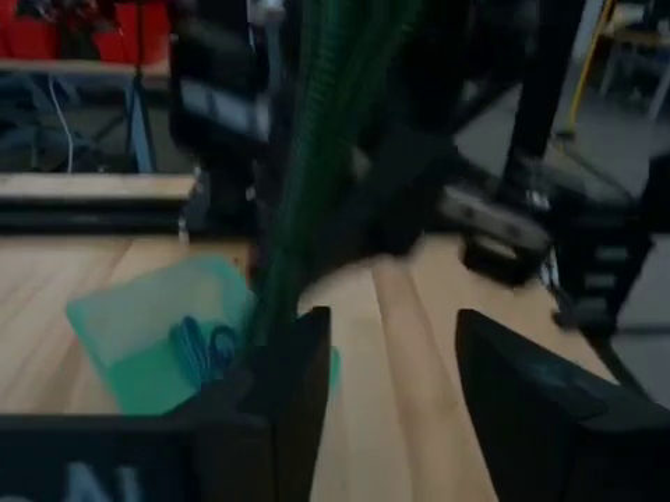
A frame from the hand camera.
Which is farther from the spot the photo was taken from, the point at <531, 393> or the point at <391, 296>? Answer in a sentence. Between the point at <531, 393> and the point at <391, 296>, the greater distance from the camera belongs to the point at <391, 296>.
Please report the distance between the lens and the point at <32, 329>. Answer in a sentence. In this image, the depth of the point at <32, 329> is roughly 421mm.
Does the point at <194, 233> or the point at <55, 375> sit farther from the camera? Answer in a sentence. In this photo, of the point at <194, 233> and the point at <55, 375>, the more distant one is the point at <194, 233>.
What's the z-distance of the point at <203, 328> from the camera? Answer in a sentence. From the viewpoint of this photo, the point at <203, 328> is 416mm away.
